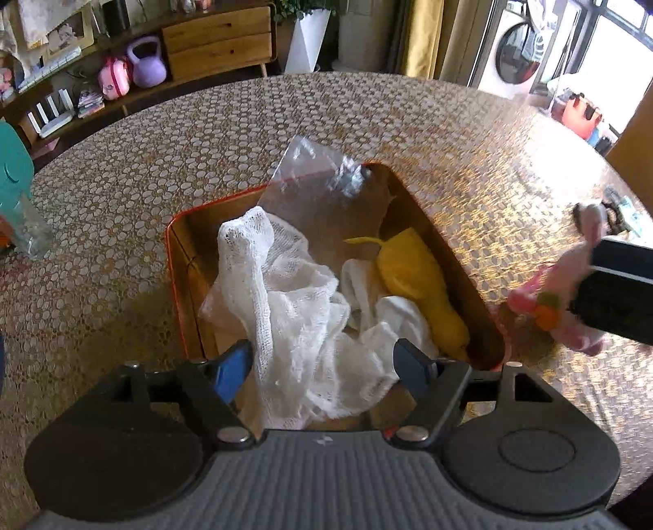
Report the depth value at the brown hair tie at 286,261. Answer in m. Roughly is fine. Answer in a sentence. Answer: I can't spot any brown hair tie.
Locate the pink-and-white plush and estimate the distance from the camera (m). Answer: 571,293, 0.18 metres
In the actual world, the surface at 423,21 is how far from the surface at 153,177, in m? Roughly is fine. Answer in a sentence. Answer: Measured in 3D, the distance from the surface at 423,21 to the surface at 153,177 is 1.46 metres.
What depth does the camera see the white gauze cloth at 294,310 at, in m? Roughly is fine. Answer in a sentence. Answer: Along the camera's viewing axis, the white gauze cloth at 294,310 is 0.16 metres out.
